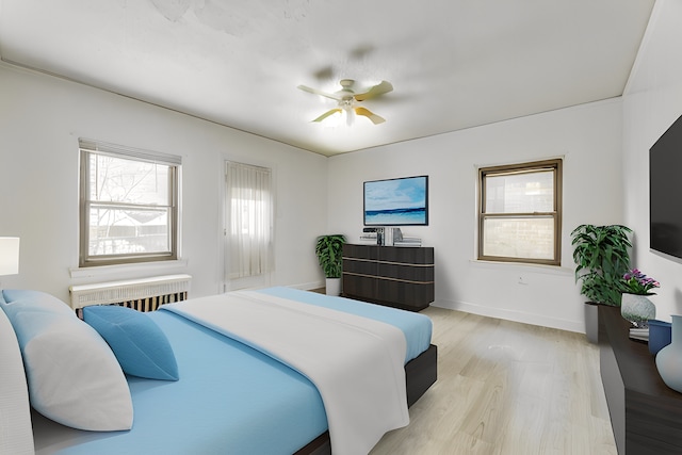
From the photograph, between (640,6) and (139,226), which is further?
(139,226)

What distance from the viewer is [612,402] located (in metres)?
1.73

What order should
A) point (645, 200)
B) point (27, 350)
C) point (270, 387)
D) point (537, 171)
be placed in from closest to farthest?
point (27, 350)
point (270, 387)
point (645, 200)
point (537, 171)

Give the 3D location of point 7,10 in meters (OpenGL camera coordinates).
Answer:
(-2.21, 1.44, -2.00)

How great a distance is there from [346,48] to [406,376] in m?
2.44

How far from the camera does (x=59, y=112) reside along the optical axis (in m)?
2.98

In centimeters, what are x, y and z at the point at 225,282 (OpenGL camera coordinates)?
(-165, -79, -431)

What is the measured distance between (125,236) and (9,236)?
36.6 inches

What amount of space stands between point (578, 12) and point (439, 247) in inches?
121

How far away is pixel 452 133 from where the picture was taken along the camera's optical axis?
4422 mm

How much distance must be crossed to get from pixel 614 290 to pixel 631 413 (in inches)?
92.2

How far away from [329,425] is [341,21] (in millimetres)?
2424

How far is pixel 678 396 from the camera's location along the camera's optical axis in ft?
3.86

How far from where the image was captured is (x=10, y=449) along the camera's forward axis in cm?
71

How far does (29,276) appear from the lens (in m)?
2.82

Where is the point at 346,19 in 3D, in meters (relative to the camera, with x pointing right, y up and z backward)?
(0.04, 1.44, -2.08)

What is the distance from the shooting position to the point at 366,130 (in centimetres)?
441

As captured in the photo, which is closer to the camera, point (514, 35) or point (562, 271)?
point (514, 35)

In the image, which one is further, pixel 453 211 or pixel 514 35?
pixel 453 211

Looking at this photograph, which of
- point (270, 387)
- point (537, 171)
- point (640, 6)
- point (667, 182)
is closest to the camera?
point (270, 387)

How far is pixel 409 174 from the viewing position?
16.0 feet

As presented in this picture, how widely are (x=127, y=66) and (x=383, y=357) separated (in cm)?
322

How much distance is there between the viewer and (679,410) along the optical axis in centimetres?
112
